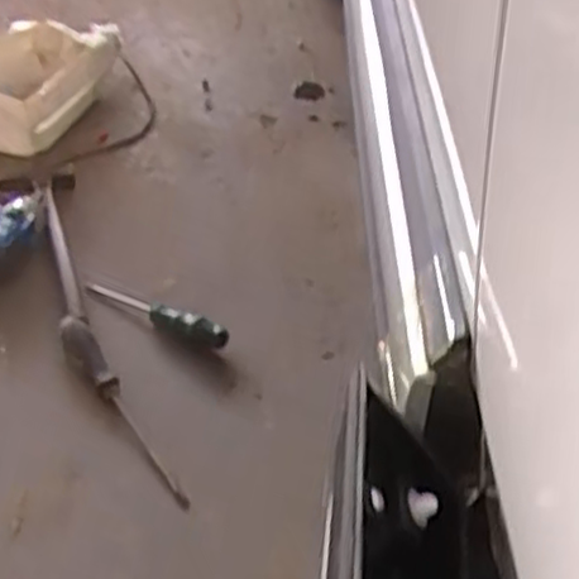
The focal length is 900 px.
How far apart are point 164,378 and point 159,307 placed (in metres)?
0.082

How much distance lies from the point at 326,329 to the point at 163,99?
0.519m

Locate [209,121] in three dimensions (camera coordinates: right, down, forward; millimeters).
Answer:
(-120, -250, 1327)

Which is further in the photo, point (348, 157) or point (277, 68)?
point (277, 68)

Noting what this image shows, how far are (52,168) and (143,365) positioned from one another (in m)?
0.354

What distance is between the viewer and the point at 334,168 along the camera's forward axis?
126.6cm

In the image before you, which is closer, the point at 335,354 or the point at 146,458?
the point at 146,458

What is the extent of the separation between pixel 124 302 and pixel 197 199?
23.0 centimetres

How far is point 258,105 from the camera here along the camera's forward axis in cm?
135.2

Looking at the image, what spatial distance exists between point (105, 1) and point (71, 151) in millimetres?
451

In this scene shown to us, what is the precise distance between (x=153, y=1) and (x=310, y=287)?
0.740 meters

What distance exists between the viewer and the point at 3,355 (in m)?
0.981

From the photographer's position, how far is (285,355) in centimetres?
100.3

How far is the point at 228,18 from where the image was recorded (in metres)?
1.544

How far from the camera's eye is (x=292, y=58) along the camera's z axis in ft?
4.854

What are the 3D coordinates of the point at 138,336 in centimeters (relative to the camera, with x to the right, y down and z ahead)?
(-17.2, 5.4, 101.9)

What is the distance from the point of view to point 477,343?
16.27 inches

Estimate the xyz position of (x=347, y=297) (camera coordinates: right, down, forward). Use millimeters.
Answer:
(68, 10, 1065)

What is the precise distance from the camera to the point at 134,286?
3.471 ft

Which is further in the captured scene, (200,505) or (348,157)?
(348,157)

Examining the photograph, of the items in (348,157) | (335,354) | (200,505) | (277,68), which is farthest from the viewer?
(277,68)

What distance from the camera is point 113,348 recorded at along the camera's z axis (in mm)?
1016

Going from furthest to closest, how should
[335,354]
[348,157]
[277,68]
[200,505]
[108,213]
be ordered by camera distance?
[277,68], [348,157], [108,213], [335,354], [200,505]
